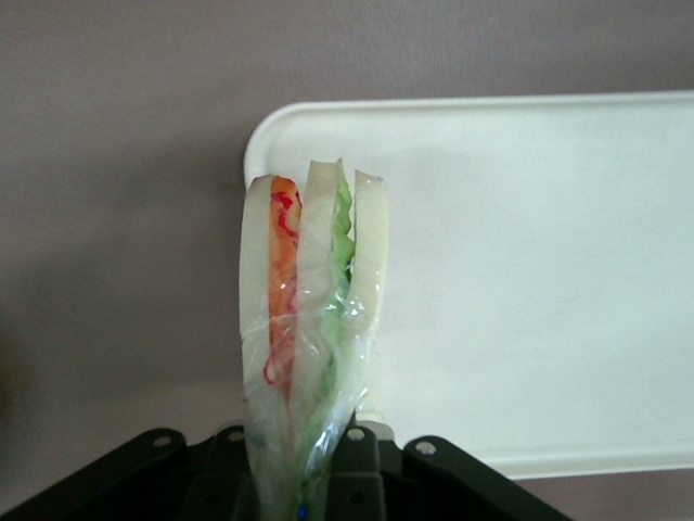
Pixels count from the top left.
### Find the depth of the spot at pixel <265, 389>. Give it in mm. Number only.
113

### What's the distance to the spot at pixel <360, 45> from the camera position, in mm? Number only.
215

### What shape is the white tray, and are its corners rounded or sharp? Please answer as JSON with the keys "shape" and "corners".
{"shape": "rectangular", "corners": "rounded"}

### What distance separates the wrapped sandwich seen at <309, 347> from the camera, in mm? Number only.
116

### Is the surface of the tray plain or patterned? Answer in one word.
Plain

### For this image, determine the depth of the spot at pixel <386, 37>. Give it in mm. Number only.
214

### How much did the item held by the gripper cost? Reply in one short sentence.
I can't tell its price from the photo.

